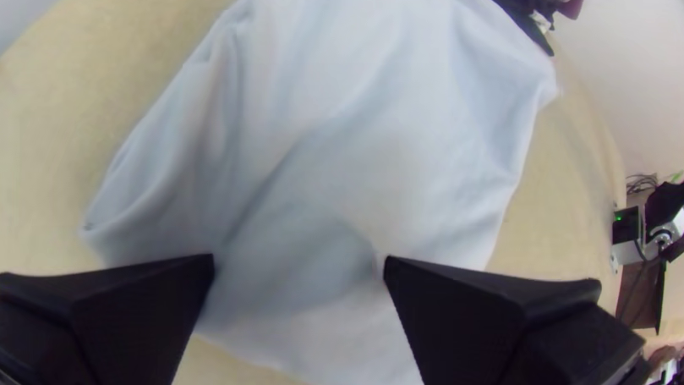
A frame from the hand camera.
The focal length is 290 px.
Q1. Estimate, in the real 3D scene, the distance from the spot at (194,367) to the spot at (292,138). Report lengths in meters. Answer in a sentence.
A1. Going straight from the spot at (194,367) to the spot at (292,138) covers 0.113 m.

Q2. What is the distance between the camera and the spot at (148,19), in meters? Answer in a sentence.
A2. Seen from the camera, the spot at (148,19) lies at a depth of 0.132 m.

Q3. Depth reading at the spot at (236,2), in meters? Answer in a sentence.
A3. The spot at (236,2) sits 0.156 m from the camera.

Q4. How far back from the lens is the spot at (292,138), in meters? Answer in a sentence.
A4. From the lens, the spot at (292,138) is about 0.114 m away.

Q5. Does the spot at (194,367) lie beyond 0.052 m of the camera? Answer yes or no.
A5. Yes

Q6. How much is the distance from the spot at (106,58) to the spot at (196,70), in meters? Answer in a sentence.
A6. The spot at (106,58) and the spot at (196,70) sit about 0.087 m from each other.

